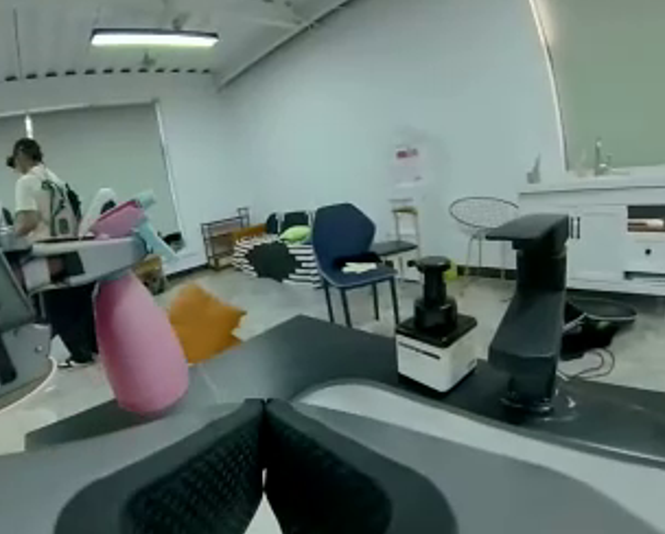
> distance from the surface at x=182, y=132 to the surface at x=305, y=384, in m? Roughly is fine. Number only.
4.7
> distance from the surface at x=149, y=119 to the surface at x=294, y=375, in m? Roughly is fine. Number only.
4.7
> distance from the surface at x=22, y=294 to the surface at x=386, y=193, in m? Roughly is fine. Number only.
3.3
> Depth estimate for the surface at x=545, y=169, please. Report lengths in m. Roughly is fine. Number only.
2.3
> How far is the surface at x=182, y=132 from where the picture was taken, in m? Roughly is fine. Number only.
4.1
